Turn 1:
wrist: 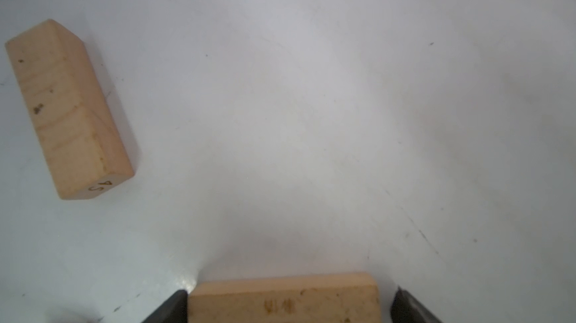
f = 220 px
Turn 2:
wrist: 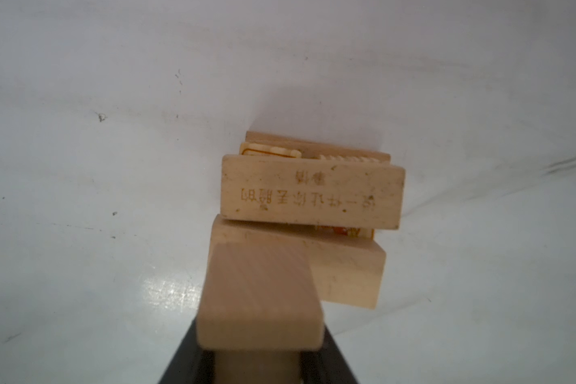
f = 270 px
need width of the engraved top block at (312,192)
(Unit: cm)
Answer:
2.6
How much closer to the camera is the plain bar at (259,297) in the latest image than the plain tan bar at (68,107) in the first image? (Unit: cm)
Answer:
2.9
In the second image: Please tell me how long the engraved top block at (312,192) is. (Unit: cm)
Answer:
7.5
